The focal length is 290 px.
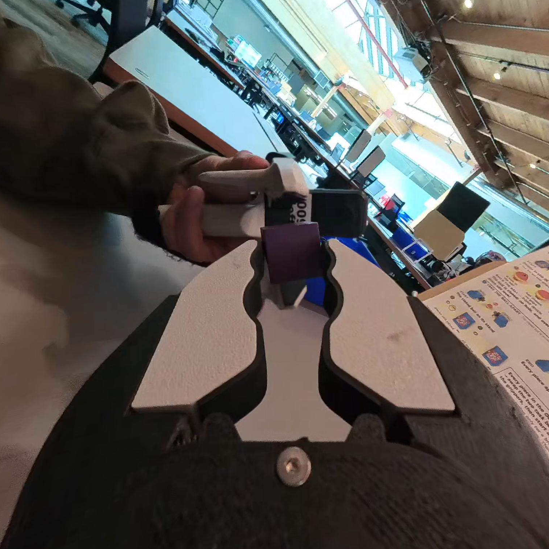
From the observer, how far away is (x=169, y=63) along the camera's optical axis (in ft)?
3.232

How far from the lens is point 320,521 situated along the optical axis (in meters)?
0.045

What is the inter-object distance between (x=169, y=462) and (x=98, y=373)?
3.3 cm

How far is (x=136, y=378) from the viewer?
0.072 meters

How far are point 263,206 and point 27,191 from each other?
0.730ft

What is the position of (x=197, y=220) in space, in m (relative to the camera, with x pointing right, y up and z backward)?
(-0.056, 0.042, -0.221)

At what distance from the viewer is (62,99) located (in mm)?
259

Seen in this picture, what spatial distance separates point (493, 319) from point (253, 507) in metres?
0.524

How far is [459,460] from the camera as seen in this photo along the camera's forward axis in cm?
5.4

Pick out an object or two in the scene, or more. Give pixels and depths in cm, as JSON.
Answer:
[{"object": "board", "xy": [533, 359], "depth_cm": 39.1}, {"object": "purple cube", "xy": [293, 259], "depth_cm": 13.0}]

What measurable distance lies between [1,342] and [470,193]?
2200mm

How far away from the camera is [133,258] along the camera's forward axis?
0.323 m

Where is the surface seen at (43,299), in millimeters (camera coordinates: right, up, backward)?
(-172, -17, -234)

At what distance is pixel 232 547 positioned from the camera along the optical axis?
0.044 m

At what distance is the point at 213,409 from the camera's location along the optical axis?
0.067 metres
